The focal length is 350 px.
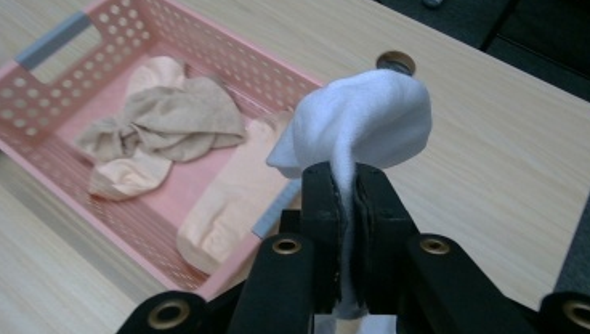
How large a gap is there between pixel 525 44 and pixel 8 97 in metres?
1.517

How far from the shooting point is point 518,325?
0.161 ft

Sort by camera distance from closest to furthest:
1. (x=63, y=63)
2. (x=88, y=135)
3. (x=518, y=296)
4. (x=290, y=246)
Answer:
(x=290, y=246)
(x=518, y=296)
(x=88, y=135)
(x=63, y=63)

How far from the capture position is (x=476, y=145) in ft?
1.248

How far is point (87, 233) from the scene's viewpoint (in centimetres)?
35.1

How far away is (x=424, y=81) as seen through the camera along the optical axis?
0.418 metres

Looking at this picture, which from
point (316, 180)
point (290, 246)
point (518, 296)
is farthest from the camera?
point (518, 296)

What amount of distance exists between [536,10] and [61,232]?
1.692 metres

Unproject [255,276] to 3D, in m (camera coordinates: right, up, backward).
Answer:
(-0.007, -0.020, -0.063)

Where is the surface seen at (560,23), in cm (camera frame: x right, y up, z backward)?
(103.7, 56.1, -130.9)

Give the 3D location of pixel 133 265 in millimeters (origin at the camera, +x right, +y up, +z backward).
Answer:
(-152, -94, -335)

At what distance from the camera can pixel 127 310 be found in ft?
1.046

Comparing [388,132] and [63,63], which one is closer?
[388,132]

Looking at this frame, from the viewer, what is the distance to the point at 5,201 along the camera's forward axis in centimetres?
36.8

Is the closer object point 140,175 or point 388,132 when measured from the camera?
point 388,132

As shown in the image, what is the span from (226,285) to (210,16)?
1.204 ft

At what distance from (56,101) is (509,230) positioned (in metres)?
0.490

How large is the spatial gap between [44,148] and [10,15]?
23.1cm

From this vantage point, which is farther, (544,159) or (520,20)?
(520,20)

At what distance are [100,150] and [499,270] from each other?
0.417 metres

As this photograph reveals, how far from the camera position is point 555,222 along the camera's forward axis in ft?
1.121

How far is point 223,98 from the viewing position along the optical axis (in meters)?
0.389

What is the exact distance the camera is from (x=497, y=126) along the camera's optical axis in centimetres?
38.9
